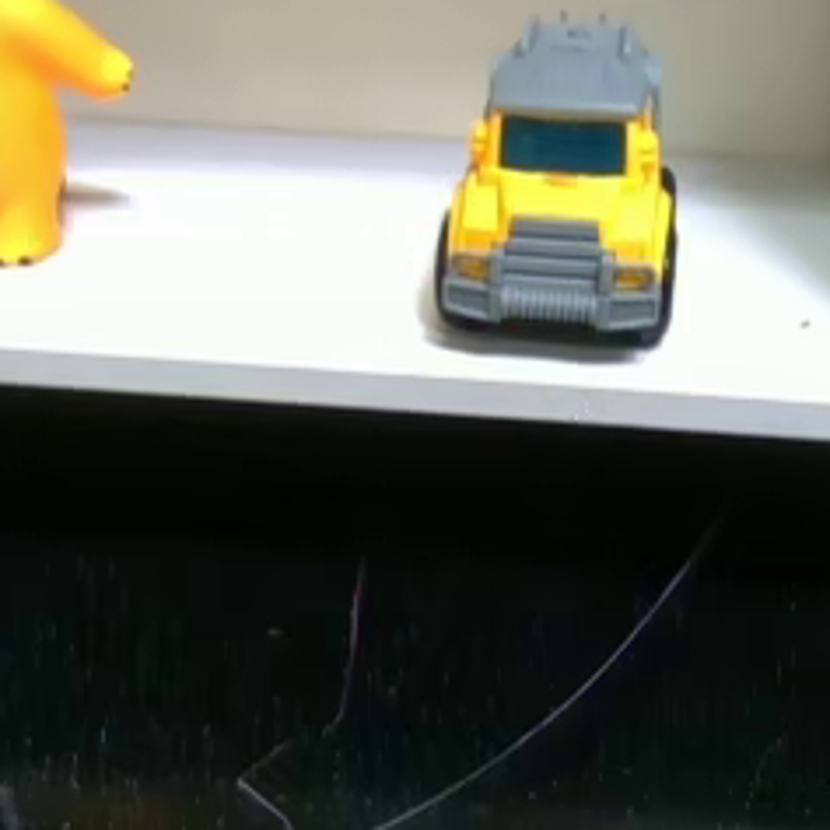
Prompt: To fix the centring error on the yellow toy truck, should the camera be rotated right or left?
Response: right

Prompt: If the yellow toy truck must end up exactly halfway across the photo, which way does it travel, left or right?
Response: left

